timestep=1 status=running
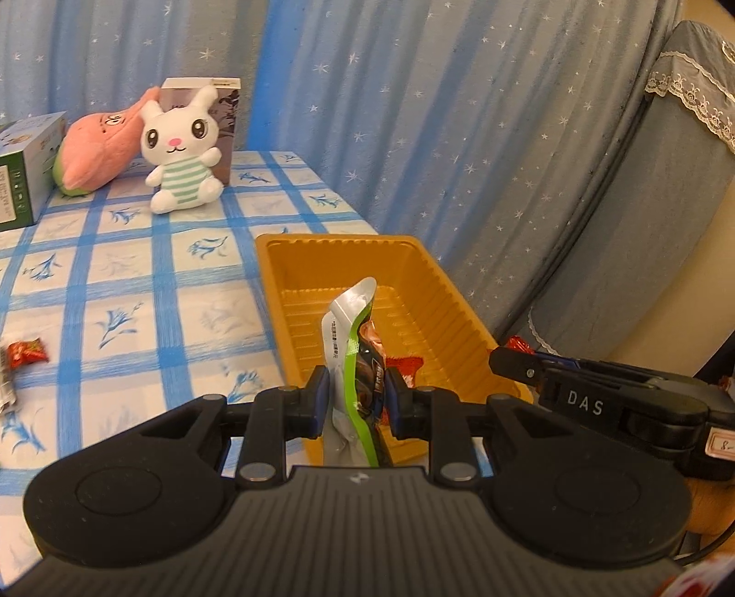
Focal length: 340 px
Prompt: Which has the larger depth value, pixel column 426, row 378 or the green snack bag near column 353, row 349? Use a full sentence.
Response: Seen from the camera, of pixel column 426, row 378 and the green snack bag near column 353, row 349 the further one is pixel column 426, row 378.

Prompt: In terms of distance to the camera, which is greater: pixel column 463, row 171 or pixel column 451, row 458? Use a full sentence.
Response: Of the pair pixel column 463, row 171 and pixel column 451, row 458, the one farther out is pixel column 463, row 171.

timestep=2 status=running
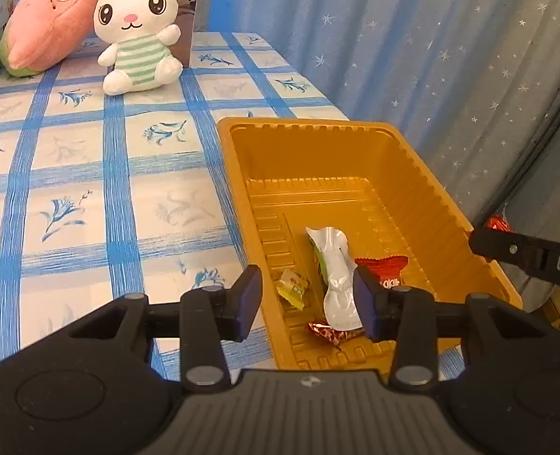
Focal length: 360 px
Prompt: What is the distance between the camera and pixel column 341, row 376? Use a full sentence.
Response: Pixel column 341, row 376 appears at a camera distance of 2.5 in.

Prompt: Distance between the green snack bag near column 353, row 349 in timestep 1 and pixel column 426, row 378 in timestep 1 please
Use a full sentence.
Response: In the real scene, the green snack bag near column 353, row 349 in timestep 1 and pixel column 426, row 378 in timestep 1 are separated by 9.8 in, point to point.

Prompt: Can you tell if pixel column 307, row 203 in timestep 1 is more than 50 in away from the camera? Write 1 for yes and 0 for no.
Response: 0

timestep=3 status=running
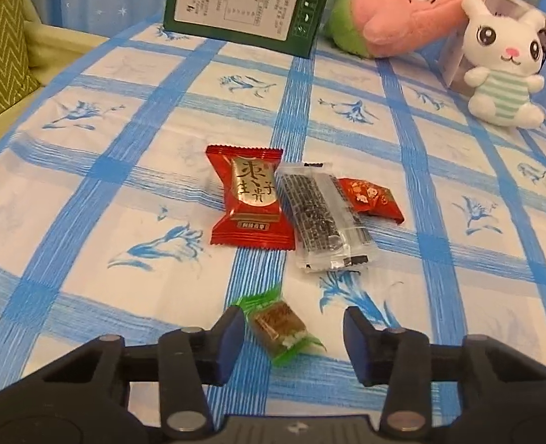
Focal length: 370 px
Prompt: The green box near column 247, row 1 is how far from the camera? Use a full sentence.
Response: The picture puts the green box near column 247, row 1 at a depth of 16.2 in.

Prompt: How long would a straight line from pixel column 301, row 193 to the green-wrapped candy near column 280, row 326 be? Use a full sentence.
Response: The straight-line distance between pixel column 301, row 193 and the green-wrapped candy near column 280, row 326 is 3.7 in.

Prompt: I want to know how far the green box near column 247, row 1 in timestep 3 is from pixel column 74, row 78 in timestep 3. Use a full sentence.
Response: The segment joining the green box near column 247, row 1 in timestep 3 and pixel column 74, row 78 in timestep 3 has a length of 9.1 in.

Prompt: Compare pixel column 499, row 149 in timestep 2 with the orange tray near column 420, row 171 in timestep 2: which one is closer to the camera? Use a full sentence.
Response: Pixel column 499, row 149 in timestep 2 and the orange tray near column 420, row 171 in timestep 2 differ in depth, and the closer of them is the orange tray near column 420, row 171 in timestep 2.

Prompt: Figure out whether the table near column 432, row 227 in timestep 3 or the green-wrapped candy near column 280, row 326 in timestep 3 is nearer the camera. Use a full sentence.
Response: For the green-wrapped candy near column 280, row 326 in timestep 3 versus the table near column 432, row 227 in timestep 3, closer to the camera is the green-wrapped candy.

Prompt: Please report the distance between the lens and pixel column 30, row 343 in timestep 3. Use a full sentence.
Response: The z-distance from the camera to pixel column 30, row 343 in timestep 3 is 6.0 in.

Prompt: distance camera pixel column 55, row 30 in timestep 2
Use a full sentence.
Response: Pixel column 55, row 30 in timestep 2 lies at roughly 16.0 in from the camera.

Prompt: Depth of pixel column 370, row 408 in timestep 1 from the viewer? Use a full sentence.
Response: Looking through the camera, pixel column 370, row 408 in timestep 1 is about 5.2 in away.

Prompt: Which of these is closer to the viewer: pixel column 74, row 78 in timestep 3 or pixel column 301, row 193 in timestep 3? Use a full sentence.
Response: Out of pixel column 74, row 78 in timestep 3 and pixel column 301, row 193 in timestep 3, closest to the camera is pixel column 301, row 193 in timestep 3.

